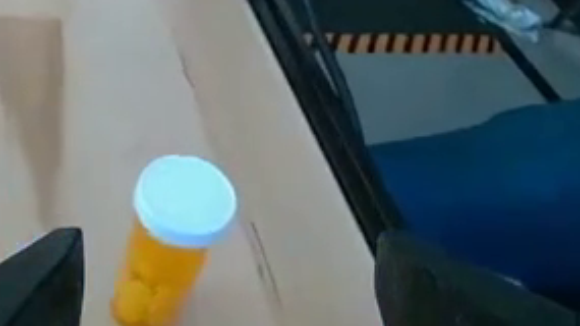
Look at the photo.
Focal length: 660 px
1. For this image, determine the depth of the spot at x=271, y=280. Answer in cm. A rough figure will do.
The depth is 26 centimetres.
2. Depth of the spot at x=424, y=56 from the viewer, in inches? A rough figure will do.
Roughly 79 inches from the viewpoint.
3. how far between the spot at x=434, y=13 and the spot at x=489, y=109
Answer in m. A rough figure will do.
Straight line: 0.38 metres.
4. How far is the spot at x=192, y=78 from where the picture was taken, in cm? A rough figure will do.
Roughly 31 centimetres.
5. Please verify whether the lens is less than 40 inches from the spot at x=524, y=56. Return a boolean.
False
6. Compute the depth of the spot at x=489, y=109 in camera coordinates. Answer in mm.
The camera is 1944 millimetres from the spot at x=489, y=109.
